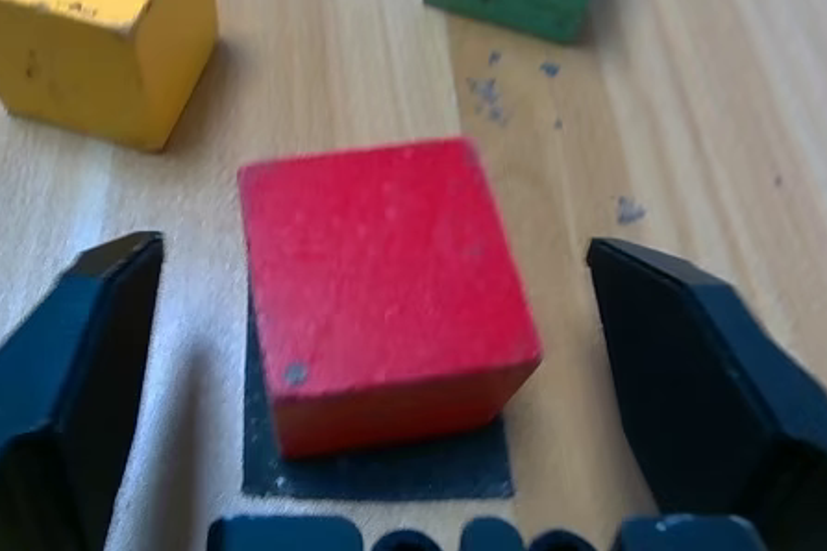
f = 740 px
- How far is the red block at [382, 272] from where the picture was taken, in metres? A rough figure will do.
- 0.12 metres.
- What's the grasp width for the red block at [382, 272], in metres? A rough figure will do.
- 0.04 metres.
